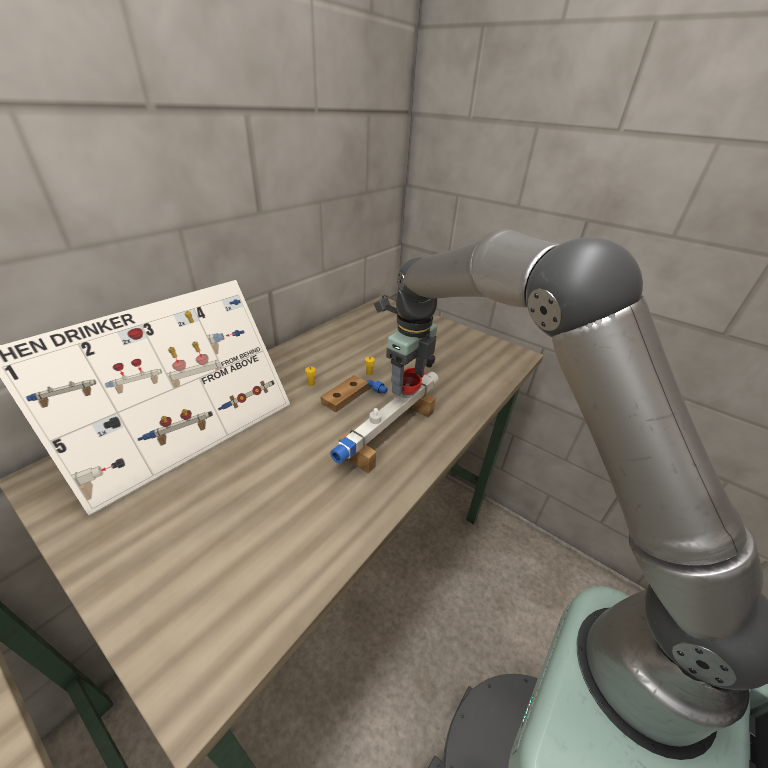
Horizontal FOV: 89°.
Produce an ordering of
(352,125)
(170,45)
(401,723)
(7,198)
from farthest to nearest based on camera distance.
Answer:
(401,723) → (352,125) → (170,45) → (7,198)

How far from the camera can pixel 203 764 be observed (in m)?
1.026

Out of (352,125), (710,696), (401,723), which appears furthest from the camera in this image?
(401,723)

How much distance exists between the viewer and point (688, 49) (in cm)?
80.0

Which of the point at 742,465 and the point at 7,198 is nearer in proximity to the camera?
the point at 7,198

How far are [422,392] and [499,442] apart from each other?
23.40 inches

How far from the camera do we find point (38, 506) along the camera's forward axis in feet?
2.205

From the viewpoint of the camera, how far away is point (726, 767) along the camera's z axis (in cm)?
44.4

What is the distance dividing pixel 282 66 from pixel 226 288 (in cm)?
49.3

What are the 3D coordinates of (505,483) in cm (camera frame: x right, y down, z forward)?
(52.0, 42.6, 166.3)

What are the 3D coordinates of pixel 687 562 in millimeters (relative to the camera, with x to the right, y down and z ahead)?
(280, 164, 358)

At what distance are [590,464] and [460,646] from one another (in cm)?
75.7

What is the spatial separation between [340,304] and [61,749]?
4.783 feet

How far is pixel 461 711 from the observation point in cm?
95.2

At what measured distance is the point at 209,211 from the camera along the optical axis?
835 millimetres

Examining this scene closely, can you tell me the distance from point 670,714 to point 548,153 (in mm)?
1154

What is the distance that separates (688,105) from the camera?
0.836m

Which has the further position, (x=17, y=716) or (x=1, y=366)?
(x=1, y=366)

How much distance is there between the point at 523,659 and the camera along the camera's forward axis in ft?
4.126

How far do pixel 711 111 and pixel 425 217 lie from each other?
0.753 meters

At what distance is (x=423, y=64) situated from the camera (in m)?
1.123

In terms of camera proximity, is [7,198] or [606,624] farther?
[7,198]

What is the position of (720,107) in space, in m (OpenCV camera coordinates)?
(0.701, -0.576, 0.809)
